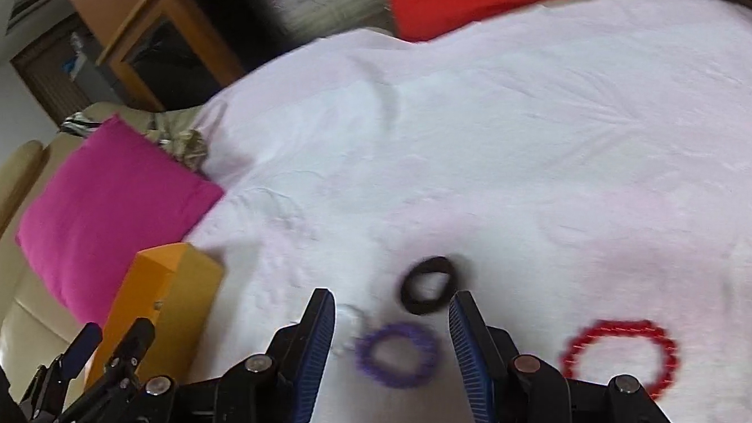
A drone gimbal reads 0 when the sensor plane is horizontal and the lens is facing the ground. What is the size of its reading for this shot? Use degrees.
51
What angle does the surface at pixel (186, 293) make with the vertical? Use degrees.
0
